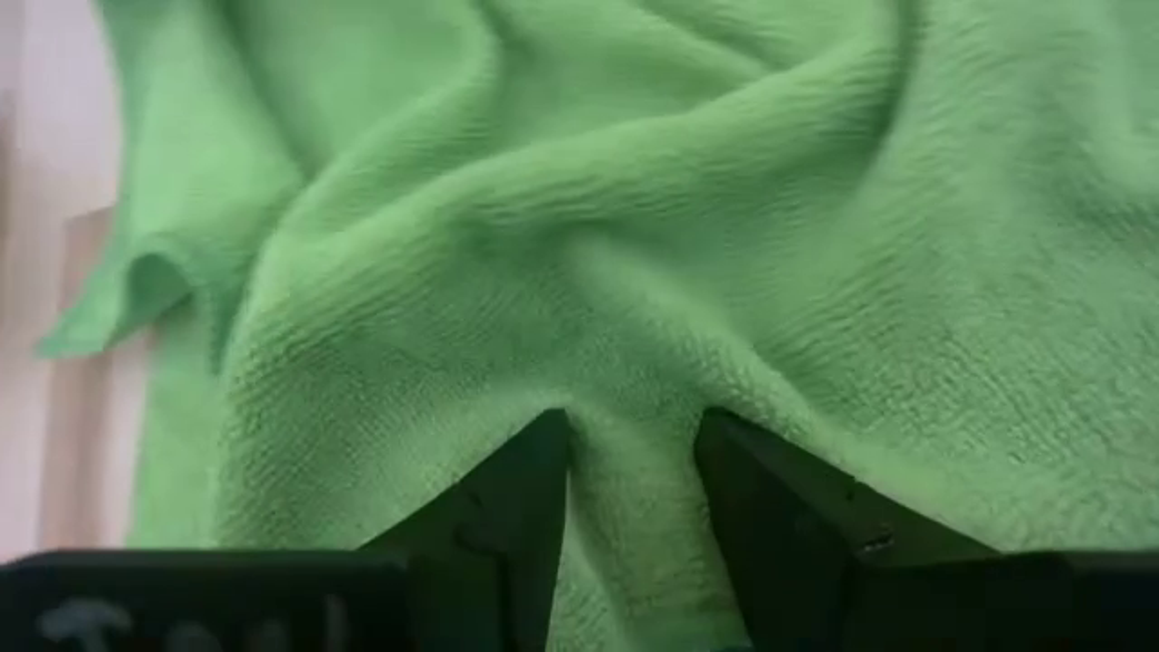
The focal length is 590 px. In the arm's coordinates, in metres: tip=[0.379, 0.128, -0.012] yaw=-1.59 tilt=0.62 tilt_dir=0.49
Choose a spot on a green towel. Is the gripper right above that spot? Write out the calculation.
Green towel: at (629, 210)
Where the gripper would land: (634, 427)
Error right in the image ~ 0.002 m
Error up in the image ~ 0.039 m
Image right, in the arm's axes = (cos(yaw), sin(yaw)) = (cos(-1.59), sin(-1.59)) = (-0.019, -1.000)
Image up, in the arm's axes = (-sin(yaw), cos(yaw)) = (1.000, -0.019)
Move = error right * image right + error up * image up = 0.002 * (-0.019, -1.000) + 0.039 * (1.000, -0.019) = (0.039, -0.003) m
New position = tip + move = (0.379, 0.128) + (0.039, -0.003) = (0.418, 0.125) m
Distance to move = sqrt(0.039**2 + (-0.003)**2) = 0.039 m
Lined up (within 0.02 m)? 0.039 >= 0.02, so no
